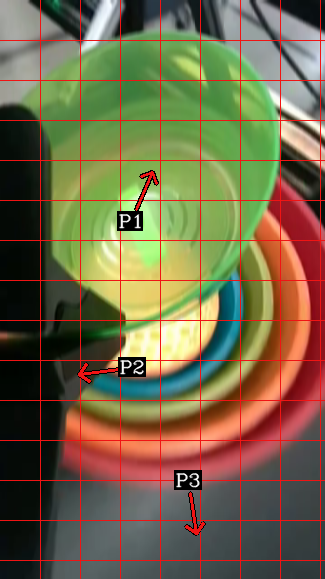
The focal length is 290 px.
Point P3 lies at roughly 24.3 centimeters from the camera.
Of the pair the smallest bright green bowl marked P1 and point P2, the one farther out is the smallest bright green bowl marked P1.
